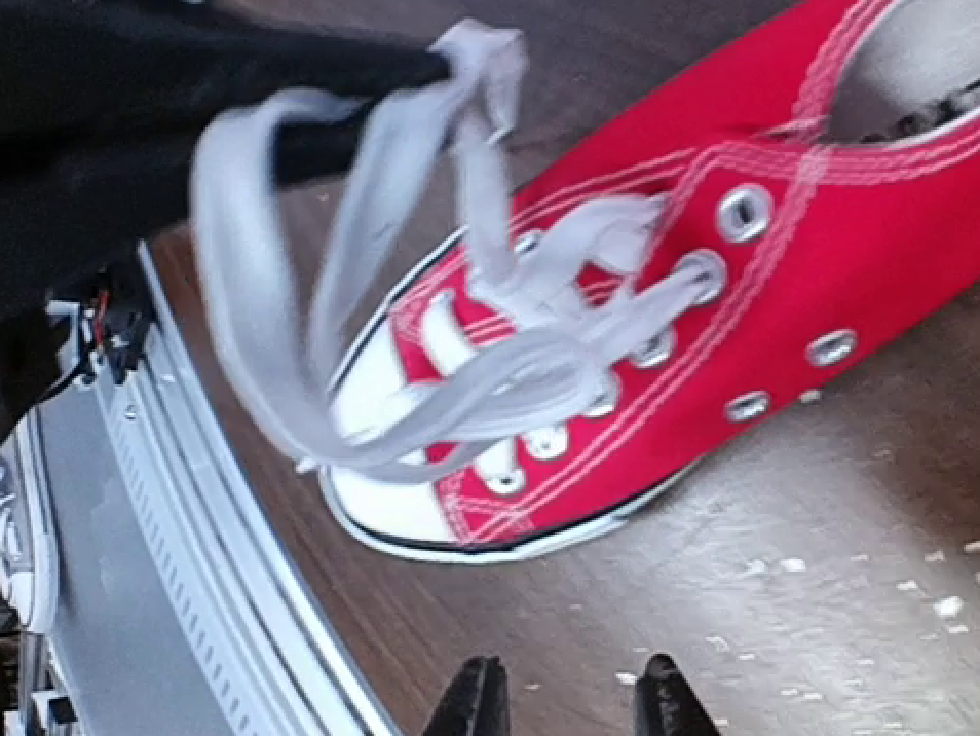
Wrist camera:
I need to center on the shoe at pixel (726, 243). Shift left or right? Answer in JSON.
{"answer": "right"}
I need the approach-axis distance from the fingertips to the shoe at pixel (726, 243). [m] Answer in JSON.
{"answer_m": 0.05}
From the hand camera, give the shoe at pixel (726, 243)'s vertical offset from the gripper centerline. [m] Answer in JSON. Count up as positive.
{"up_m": 0.05}
